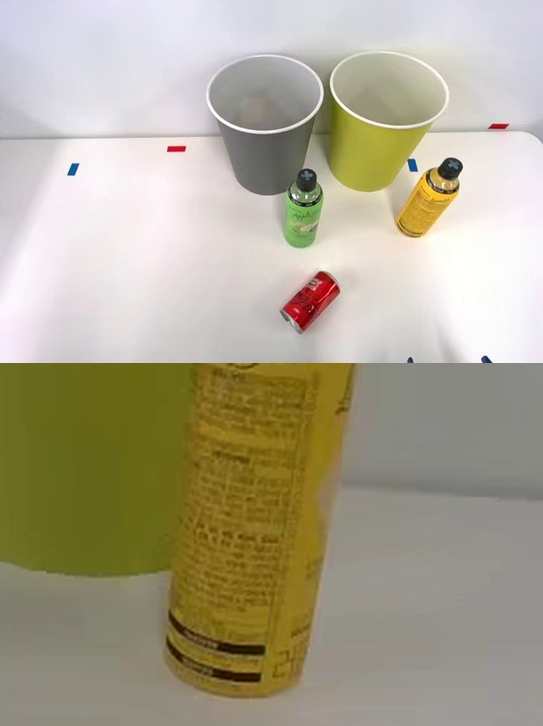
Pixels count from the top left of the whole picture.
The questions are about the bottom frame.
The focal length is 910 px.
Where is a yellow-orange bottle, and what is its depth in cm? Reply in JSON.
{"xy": [262, 433], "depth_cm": 33.0}
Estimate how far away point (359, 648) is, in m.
0.440
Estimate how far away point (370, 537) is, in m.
0.564
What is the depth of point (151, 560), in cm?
49.0
